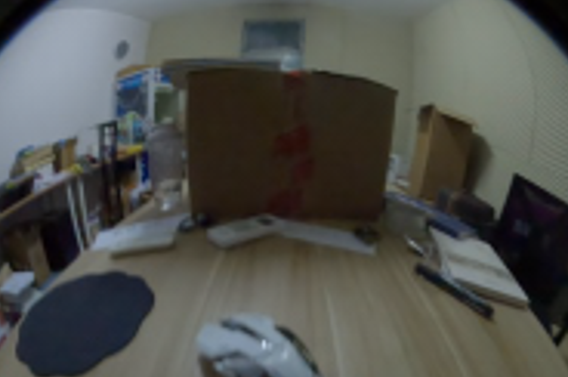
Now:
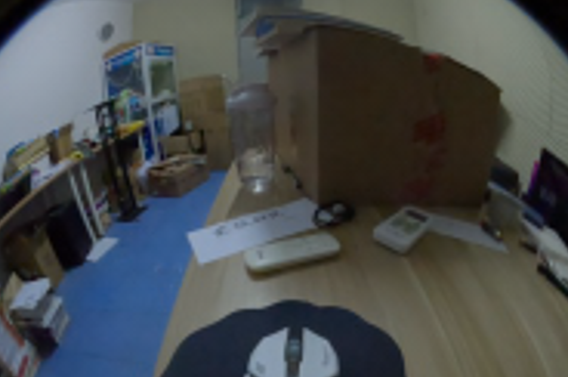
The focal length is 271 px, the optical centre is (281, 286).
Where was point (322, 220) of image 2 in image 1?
[184, 226]
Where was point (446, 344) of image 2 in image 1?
[196, 309]
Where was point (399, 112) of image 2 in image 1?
[256, 131]
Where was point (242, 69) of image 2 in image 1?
hidden
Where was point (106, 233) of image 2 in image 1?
hidden
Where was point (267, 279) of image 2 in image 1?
[117, 261]
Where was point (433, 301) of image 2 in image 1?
[217, 280]
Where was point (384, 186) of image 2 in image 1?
[248, 199]
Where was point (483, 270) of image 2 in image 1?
[309, 264]
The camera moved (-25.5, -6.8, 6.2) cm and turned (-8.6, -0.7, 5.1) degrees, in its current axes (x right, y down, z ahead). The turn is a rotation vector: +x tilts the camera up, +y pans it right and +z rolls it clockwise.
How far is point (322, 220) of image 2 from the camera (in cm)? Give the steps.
Same point in image 1: (184, 226)
Lens distortion: too large to triangulate
Estimated depth ≈ 39.7 cm
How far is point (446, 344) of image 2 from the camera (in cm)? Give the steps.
Same point in image 1: (196, 309)
Lens distortion: too large to triangulate
Estimated depth ≈ 23.0 cm
